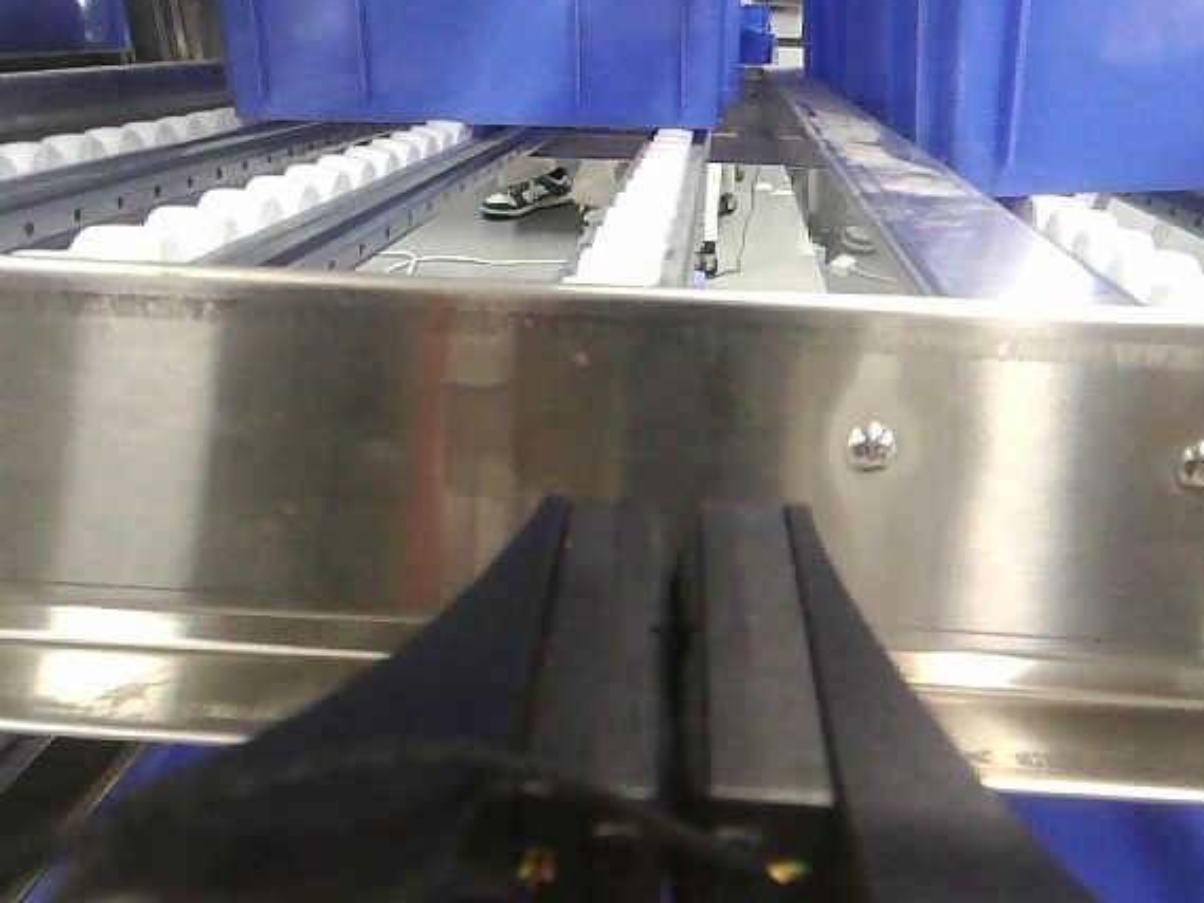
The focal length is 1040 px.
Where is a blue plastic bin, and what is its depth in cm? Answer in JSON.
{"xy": [481, 5], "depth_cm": 64.7}
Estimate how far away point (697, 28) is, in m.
0.641
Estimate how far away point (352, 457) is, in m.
0.196
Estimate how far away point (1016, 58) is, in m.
0.442
